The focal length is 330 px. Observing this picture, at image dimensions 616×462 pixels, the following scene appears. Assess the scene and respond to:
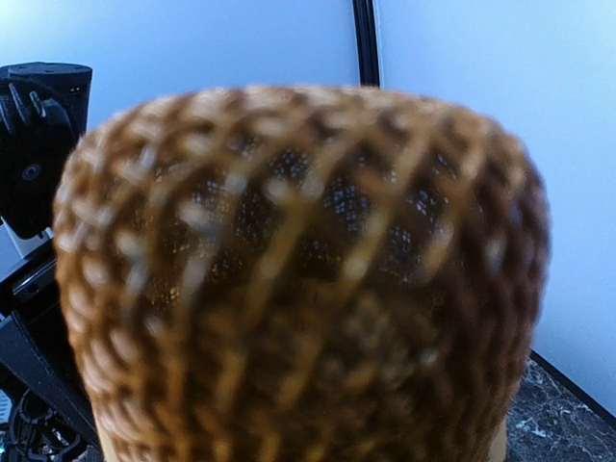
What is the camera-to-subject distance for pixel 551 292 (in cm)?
35.8

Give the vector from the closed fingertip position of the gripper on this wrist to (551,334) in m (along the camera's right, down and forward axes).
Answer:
(0.365, 0.096, 0.270)

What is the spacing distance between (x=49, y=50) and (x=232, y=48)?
1.064 ft

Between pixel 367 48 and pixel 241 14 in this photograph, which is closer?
pixel 241 14

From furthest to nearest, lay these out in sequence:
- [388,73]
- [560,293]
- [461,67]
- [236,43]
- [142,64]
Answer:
[388,73]
[236,43]
[142,64]
[461,67]
[560,293]

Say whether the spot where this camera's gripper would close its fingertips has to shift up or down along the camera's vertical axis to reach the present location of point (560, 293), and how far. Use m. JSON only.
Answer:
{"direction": "down", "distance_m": 0.031}

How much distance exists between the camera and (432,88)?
1.583 ft

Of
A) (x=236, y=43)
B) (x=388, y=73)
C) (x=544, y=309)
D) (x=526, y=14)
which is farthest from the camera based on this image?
(x=388, y=73)

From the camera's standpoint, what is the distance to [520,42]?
1.003 ft

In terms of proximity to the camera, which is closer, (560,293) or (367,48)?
(560,293)

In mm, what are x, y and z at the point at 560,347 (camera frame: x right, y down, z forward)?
(375, 166, 349)

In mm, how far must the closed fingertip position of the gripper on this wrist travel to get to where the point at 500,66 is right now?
461

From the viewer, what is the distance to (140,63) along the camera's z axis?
1.501 ft

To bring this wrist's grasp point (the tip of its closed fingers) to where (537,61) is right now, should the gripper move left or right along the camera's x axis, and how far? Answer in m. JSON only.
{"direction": "right", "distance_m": 0.292}

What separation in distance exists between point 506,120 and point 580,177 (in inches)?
5.13

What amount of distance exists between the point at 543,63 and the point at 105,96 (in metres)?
0.64

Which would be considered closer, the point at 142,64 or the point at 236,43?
the point at 142,64

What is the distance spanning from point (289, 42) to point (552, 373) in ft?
2.29

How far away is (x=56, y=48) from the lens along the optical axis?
0.38m

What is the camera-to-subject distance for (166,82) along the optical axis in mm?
489

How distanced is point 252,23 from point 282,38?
0.06 m

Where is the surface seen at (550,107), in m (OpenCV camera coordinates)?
(0.306, -0.151, 0.301)

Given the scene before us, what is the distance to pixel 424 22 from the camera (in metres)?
0.44

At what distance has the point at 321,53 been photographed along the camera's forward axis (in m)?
0.57

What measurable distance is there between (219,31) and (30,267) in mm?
521

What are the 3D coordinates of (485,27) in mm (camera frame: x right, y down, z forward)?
(257, -281, 343)

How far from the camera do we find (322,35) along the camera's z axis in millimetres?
559
